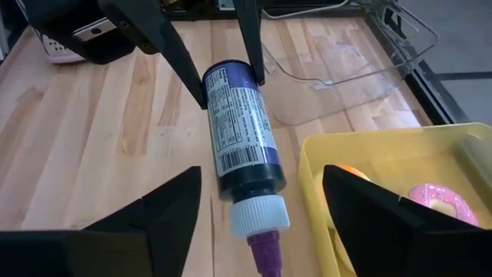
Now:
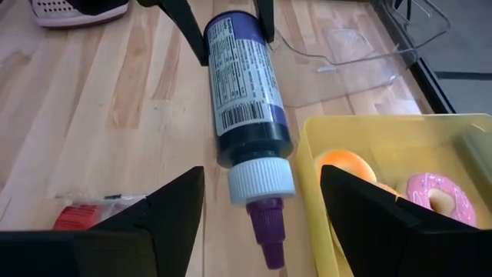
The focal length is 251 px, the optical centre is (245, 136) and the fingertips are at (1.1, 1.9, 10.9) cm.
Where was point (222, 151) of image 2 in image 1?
[223, 191]
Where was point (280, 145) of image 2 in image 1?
[275, 183]
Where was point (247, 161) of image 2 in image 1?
[246, 200]
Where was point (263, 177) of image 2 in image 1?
[260, 213]
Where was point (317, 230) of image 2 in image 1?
[321, 246]
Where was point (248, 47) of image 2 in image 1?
[242, 94]
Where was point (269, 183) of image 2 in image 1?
[266, 219]
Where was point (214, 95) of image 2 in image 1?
[213, 137]
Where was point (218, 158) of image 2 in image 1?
[220, 195]
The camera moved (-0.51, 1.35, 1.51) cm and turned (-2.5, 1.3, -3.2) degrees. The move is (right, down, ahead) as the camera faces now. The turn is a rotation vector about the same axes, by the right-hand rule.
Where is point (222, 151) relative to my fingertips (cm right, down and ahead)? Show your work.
Same point in image 1: (223, 191)
Lens distortion: small
Corrected for the turn = (223, 191) rotated by (2.5, -1.3, 3.2) degrees = (215, 178)
Shift in y = 178 - 151 = 27 px
Pixels from centre = 178 - 136 = 42 px
Depth = (focal length × move down - pixels from centre × move ahead) / shift = (251 × 1.35 - 42 × 1.51) / 27 = (338.85 - 63.42) / 27 = 275.43 / 27 = 10.2 cm
Right of the camera = (x - centre x) × depth / focal length = (222 - 245) × 10.2 / 251 = -0.9 cm
Down from the camera = (y - centre y) × depth / focal length = (151 - 136) × 10.2 / 251 = 0.6 cm
Offset = (right, down, depth) - fingertips = (-0.9, 0.6, 10.2) - (1.1, 1.9, 10.9) = (-2.0, -1.3, -0.7) cm
Between the fingers? maybe
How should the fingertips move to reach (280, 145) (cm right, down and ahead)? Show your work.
Same point in image 1: (275, 183)
Lens distortion: small
Corrected for the turn = (275, 183) rotated by (2.5, -1.3, 3.2) degrees = (267, 173)
Shift in y = 173 - 145 = 28 px
Pixels from centre = 173 - 136 = 37 px
Depth = (focal length × move down - pixels from centre × move ahead) / shift = (251 × 1.35 - 37 × 1.51) / 28 = (338.85 - 55.87) / 28 = 282.98 / 28 = 10.1 cm
Right of the camera = (x - centre x) × depth / focal length = (280 - 245) × 10.1 / 251 = 1.4 cm
Down from the camera = (y - centre y) × depth / focal length = (145 - 136) × 10.1 / 251 = 0.4 cm
Offset = (right, down, depth) - fingertips = (1.4, 0.4, 10.1) - (1.1, 1.9, 10.9) = (0.3, -1.5, -0.8) cm
Between the fingers? maybe
